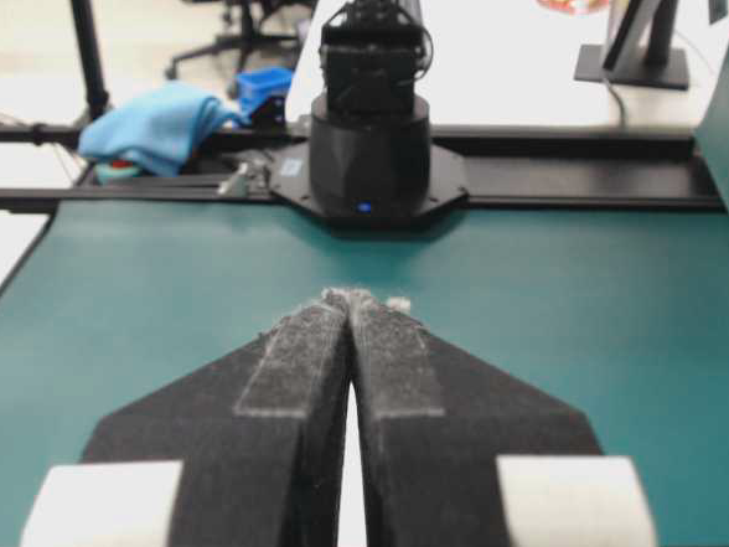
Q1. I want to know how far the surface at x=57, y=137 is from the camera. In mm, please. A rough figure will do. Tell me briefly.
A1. Approximately 949 millimetres.

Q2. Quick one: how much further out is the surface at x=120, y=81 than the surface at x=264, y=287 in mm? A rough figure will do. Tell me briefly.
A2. 2532 millimetres more distance.

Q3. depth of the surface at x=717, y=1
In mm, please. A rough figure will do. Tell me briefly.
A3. Around 1302 millimetres.

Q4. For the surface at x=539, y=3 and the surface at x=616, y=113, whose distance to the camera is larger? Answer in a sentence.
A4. The surface at x=539, y=3 is the farther one.

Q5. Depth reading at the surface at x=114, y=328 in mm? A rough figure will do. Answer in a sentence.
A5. It's roughly 643 millimetres from the lens.

